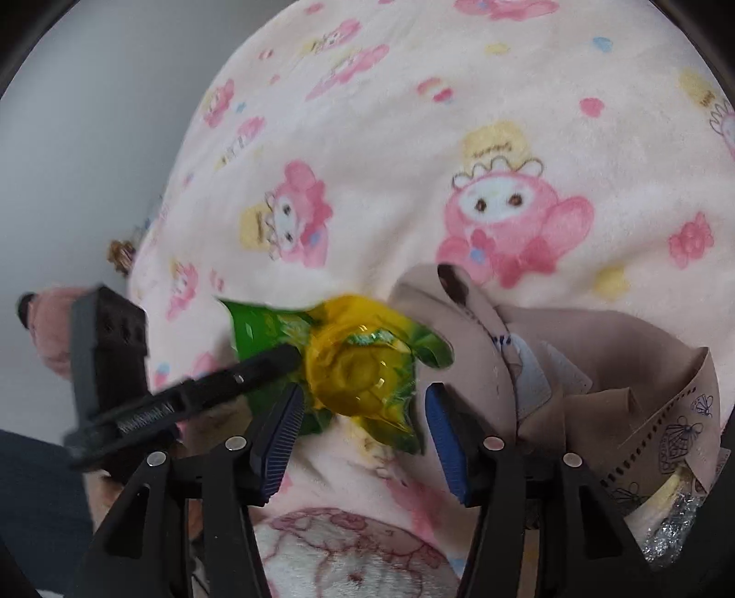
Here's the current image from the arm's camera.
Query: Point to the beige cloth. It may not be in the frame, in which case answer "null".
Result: (574, 359)
